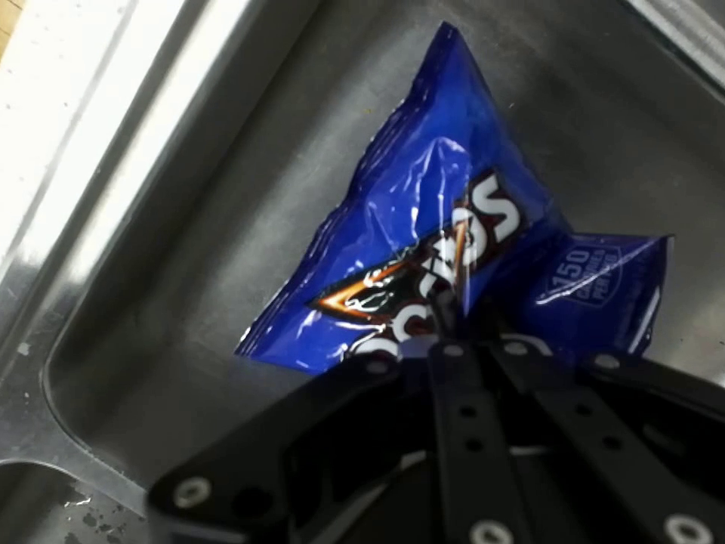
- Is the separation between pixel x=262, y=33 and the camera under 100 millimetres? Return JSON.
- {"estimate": false}
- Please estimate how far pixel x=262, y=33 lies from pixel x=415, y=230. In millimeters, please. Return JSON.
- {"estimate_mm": 159}
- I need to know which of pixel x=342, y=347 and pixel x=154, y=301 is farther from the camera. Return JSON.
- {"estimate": "pixel x=154, y=301"}
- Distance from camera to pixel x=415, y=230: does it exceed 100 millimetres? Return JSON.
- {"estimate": true}
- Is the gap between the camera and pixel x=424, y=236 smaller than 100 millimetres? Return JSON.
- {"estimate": false}
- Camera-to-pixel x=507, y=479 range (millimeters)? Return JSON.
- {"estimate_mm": 79}
